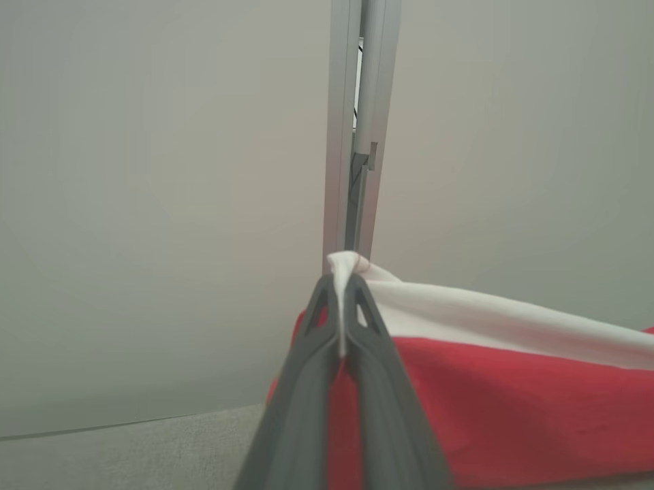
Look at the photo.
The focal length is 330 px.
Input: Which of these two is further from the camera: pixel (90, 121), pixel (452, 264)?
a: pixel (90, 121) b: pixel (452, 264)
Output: b
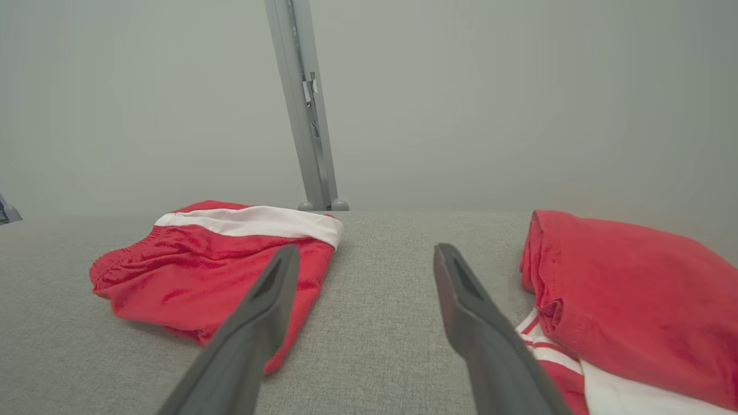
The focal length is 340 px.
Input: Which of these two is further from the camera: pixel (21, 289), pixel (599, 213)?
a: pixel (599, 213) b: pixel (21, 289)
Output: a
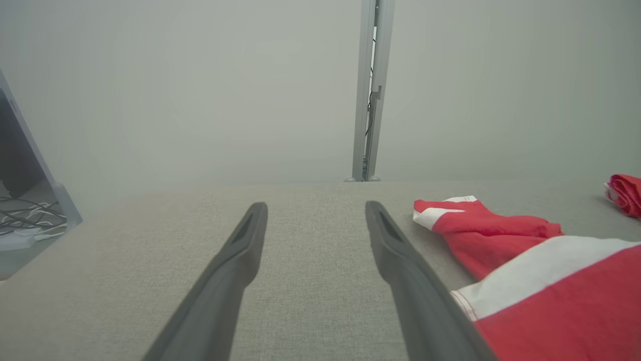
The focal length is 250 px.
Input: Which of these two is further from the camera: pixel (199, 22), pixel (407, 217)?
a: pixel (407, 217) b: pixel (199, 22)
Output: b
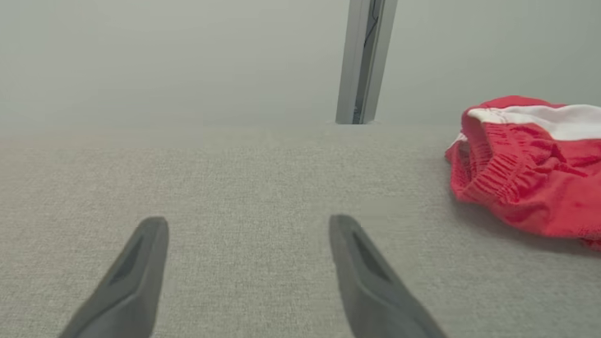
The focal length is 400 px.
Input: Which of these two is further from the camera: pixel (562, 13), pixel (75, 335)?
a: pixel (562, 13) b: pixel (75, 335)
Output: a
